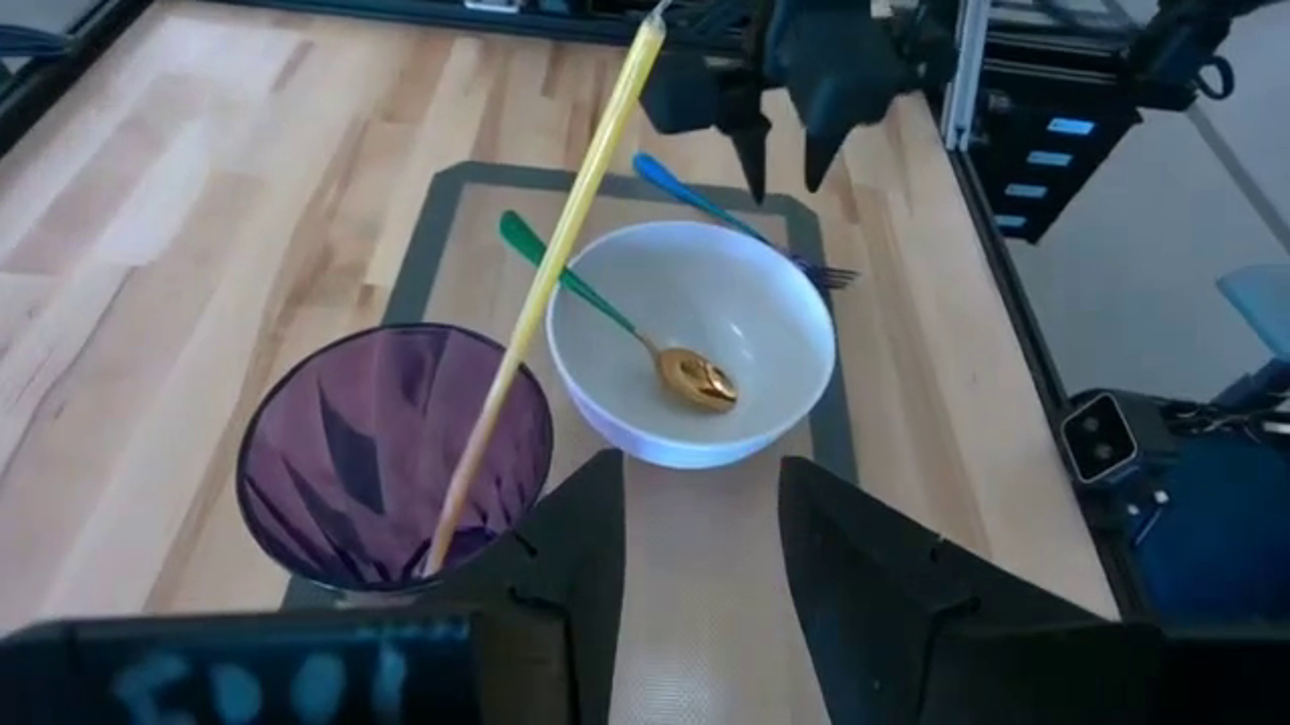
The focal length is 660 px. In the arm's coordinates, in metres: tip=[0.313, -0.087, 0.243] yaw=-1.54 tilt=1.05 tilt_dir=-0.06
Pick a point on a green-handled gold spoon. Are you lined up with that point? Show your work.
Green-handled gold spoon: at (698, 379)
Going straight down, the gripper lands: below the image
Error right in the image ≈ 0.051 m
Error up in the image ≈ 0.201 m
Image right, in the arm's axes = (cos(yaw), sin(yaw)) = (cos(-1.54), sin(-1.54)) = (0.031, -1.000)
Image up, in the arm's axes = (-sin(yaw), cos(yaw)) = (1.000, 0.031)
Move = error right × image right + error up × image up = 0.051 × (0.031, -1.000) + 0.201 × (1.000, 0.031) = (0.203, -0.045) m
New position = tip + move = (0.313, -0.087) + (0.203, -0.045) = (0.516, -0.132) m
Length of the move = √(0.203² + (-0.045)²) = 0.208 m
Lined up (within 0.02 m)? 0.208 ≥ 0.02, so no
